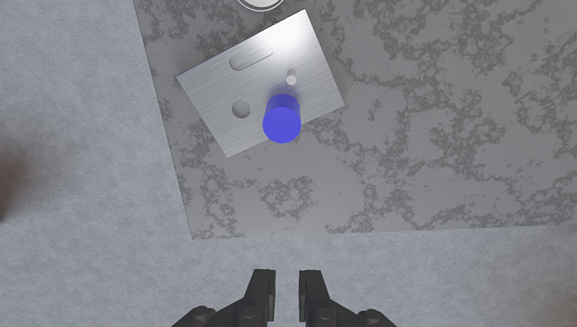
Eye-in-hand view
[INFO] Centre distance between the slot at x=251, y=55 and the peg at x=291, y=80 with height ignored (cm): 6
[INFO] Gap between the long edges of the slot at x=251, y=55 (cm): 2
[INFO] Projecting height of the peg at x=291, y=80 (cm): 4
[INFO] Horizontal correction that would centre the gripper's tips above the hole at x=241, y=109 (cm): 9
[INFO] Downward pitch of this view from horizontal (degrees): 62
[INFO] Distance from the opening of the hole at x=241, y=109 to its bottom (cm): 1
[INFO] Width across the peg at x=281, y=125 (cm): 5
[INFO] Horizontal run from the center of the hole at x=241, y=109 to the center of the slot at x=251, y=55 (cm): 8
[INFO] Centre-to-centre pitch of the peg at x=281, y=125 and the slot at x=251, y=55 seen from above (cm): 9
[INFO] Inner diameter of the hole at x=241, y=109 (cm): 3
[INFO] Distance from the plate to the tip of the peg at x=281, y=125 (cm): 6
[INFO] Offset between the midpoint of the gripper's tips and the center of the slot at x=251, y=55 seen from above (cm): 6
